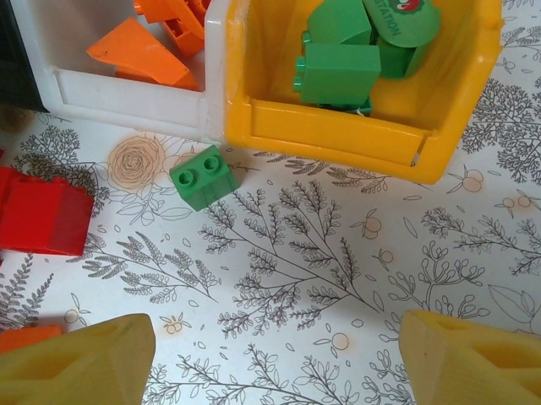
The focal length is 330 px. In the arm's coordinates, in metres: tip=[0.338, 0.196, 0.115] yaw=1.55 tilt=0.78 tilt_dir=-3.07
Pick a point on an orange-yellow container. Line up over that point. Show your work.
Orange-yellow container: at (338, 126)
Spot straight below the gripper: (292, 322)
Offset right in the picture ≈ 0.029 m
Offset up in the picture ≈ 0.097 m
Picture right, in the arm's axes = (cos(yaw), sin(yaw)) = (cos(1.55), sin(1.55)) = (0.021, 1.000)
Picture up, in the arm's axes = (-sin(yaw), cos(yaw)) = (-1.000, 0.021)
Move = offset right × picture right + offset up × picture up = 0.029 × (0.021, 1.000) + 0.097 × (-1.000, 0.021) = (-0.096, 0.031) m
Goal = tip + move = (0.338, 0.196) + (-0.096, 0.031) = (0.242, 0.227) m
Length of the move = √((-0.096)² + 0.031²) = 0.101 m
Lined up before moving (within 0.02 m)? 0.101 ≥ 0.02, so no
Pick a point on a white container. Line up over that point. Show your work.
White container: at (127, 96)
Spot straight below the gripper: (292, 322)
Offset right in the picture ≈ -0.091 m
Offset up in the picture ≈ 0.126 m
Picture right, in the arm's axes = (cos(yaw), sin(yaw)) = (cos(1.55), sin(1.55)) = (0.021, 1.000)
Picture up, in the arm's axes = (-sin(yaw), cos(yaw)) = (-1.000, 0.021)
Move = offset right × picture right + offset up × picture up = -0.091 × (0.021, 1.000) + 0.126 × (-1.000, 0.021) = (-0.128, -0.088) m
Goal = tip + move = (0.338, 0.196) + (-0.128, -0.088) = (0.210, 0.108) m
Length of the move = √((-0.128)² + (-0.088)²) = 0.155 m
Lined up before moving (within 0.02 m)? 0.155 ≥ 0.02, so no
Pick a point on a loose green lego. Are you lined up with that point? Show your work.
Loose green lego: at (204, 176)
Spot straight below the gripper: (292, 322)
Offset right in the picture ≈ -0.046 m
Offset up in the picture ≈ 0.078 m
Picture right, in the arm's axes = (cos(yaw), sin(yaw)) = (cos(1.55), sin(1.55)) = (0.021, 1.000)
Picture up, in the arm's axes = (-sin(yaw), cos(yaw)) = (-1.000, 0.021)
Move = offset right × picture right + offset up × picture up = -0.046 × (0.021, 1.000) + 0.078 × (-1.000, 0.021) = (-0.079, -0.044) m
Goal = tip + move = (0.338, 0.196) + (-0.079, -0.044) = (0.259, 0.152) m
Length of the move = √((-0.079)² + (-0.044)²) = 0.090 m
Lined up (within 0.02 m)? 0.090 ≥ 0.02, so no
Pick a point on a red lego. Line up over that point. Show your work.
Red lego: at (46, 215)
Spot straight below the gripper: (292, 322)
Offset right in the picture ≈ -0.136 m
Offset up in the picture ≈ 0.059 m
Picture right, in the arm's axes = (cos(yaw), sin(yaw)) = (cos(1.55), sin(1.55)) = (0.021, 1.000)
Picture up, in the arm's axes = (-sin(yaw), cos(yaw)) = (-1.000, 0.021)
Move = offset right × picture right + offset up × picture up = -0.136 × (0.021, 1.000) + 0.059 × (-1.000, 0.021) = (-0.062, -0.135) m
Goal = tip + move = (0.338, 0.196) + (-0.062, -0.135) = (0.276, 0.061) m
Length of the move = √((-0.062)² + (-0.135)²) = 0.149 m
Lined up before moving (within 0.02 m)? 0.149 ≥ 0.02, so no
